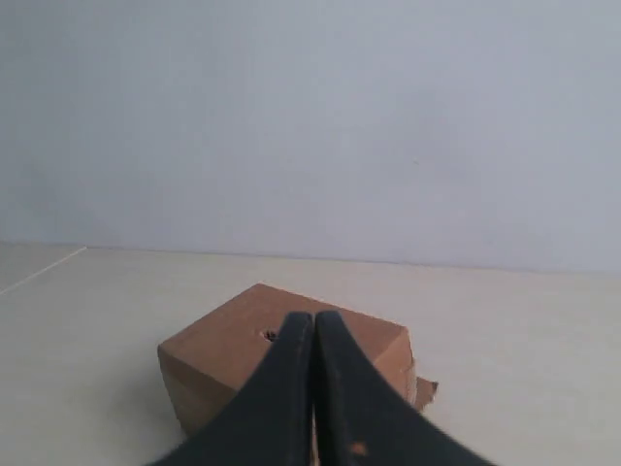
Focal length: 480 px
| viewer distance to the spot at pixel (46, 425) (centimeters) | 54 |
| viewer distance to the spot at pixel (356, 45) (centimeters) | 63 |
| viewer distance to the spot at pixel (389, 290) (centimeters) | 67 |
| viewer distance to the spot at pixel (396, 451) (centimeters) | 6 |
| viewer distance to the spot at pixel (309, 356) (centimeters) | 9 |
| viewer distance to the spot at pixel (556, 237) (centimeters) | 63 |
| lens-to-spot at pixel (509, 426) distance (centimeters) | 42 |
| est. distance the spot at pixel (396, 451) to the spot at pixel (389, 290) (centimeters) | 62 |
